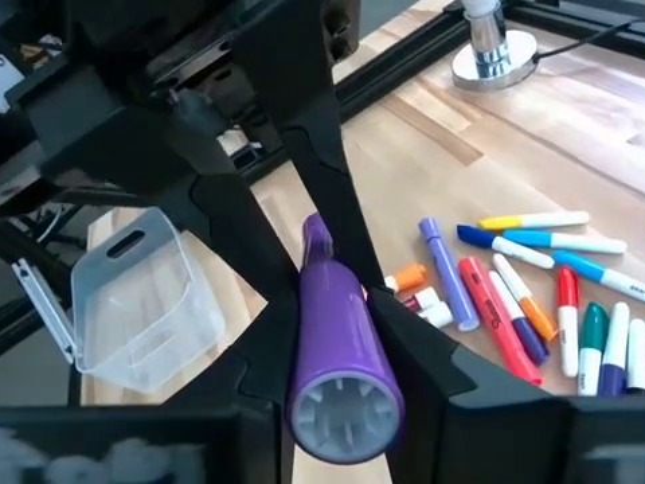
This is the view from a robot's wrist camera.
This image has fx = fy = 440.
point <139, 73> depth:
114 mm
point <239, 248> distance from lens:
118 mm
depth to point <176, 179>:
111 mm
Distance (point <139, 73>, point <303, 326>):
81 mm
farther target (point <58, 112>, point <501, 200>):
point <501, 200>
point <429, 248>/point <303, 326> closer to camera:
point <303, 326>
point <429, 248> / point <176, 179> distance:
343 mm
